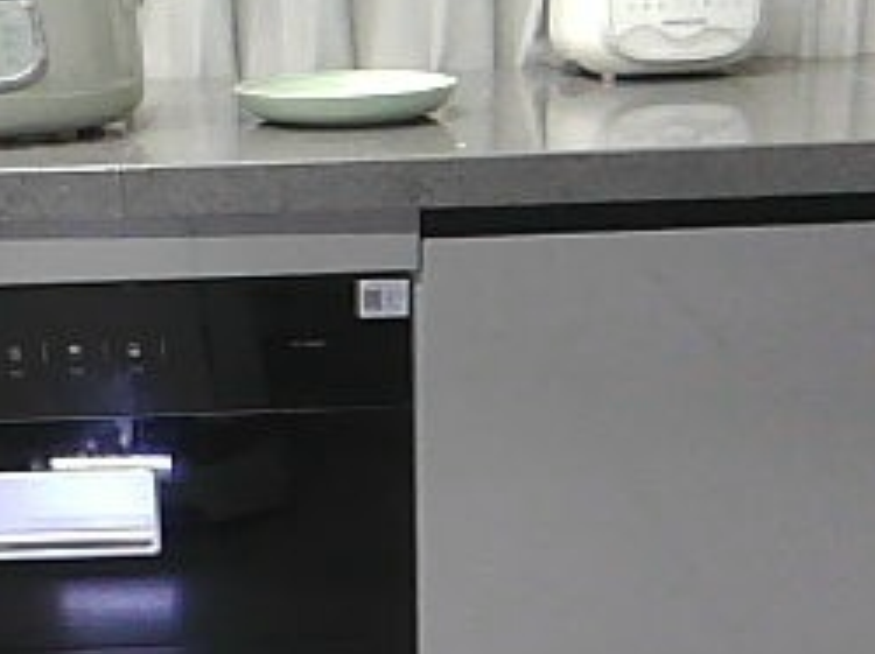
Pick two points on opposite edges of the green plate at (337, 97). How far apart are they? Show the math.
Physical span ≈ 18.0 cm
Opposite edges: (236, 97), (446, 97)
Apparent span = 446 - 236 = 210 px
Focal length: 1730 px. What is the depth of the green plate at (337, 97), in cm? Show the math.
Depth = focal length × physical span / apparent span = 1730 × 18.0 / 210 = 148.3 cm
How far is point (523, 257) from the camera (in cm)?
135.9
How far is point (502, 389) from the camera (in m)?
1.403
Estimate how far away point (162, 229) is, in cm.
134.9
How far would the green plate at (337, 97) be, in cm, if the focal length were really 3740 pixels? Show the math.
Depth = focal length × physical span / apparent span = 3740 × 18.0 / 210 = 320.6 cm
